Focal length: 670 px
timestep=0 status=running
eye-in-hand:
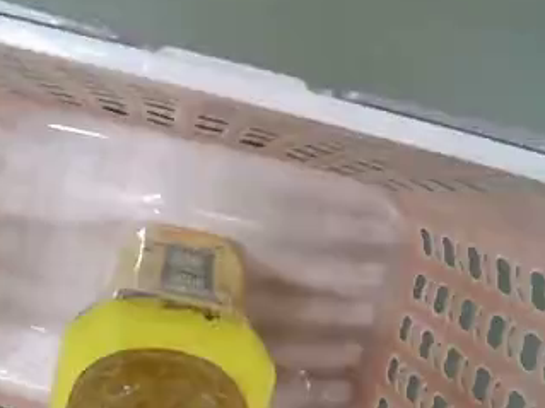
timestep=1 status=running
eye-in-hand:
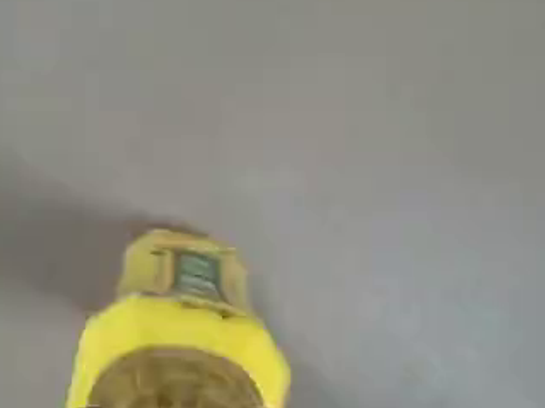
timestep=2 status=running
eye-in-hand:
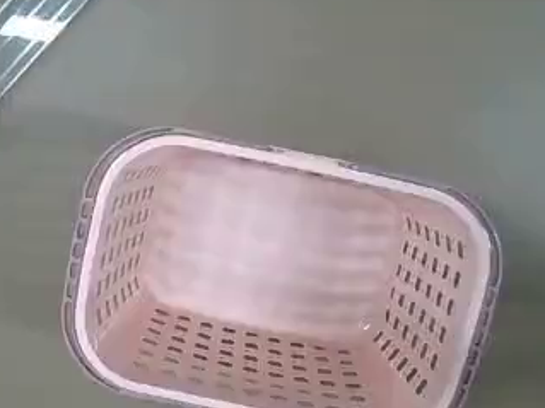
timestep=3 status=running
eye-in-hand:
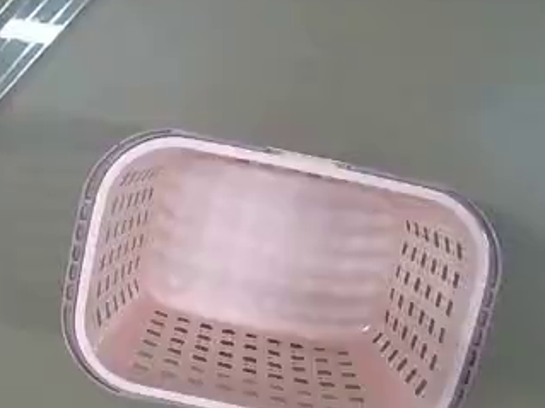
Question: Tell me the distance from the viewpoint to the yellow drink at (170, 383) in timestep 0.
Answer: 0.160 m

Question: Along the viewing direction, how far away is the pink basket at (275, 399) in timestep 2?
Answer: 0.516 m

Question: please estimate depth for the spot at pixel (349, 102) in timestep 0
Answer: 0.177 m

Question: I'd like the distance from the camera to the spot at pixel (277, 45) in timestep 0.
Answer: 0.342 m

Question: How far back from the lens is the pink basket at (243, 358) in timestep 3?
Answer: 0.582 m

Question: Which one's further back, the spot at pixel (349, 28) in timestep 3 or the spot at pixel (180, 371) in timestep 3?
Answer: The spot at pixel (349, 28) in timestep 3

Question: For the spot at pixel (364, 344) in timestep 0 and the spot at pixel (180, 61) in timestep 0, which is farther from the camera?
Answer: The spot at pixel (364, 344) in timestep 0

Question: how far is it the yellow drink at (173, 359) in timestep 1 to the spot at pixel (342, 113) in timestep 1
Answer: 0.235 m

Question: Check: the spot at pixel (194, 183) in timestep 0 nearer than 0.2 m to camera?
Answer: No

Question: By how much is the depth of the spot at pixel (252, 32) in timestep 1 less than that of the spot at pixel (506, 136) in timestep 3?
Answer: 0.287 m

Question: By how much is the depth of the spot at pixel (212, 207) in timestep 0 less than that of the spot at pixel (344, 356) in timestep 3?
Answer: 0.293 m

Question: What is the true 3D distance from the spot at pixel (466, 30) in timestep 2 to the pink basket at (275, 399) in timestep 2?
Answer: 0.376 m

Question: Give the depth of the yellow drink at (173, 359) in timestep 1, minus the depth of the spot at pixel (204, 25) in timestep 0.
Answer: -0.174 m

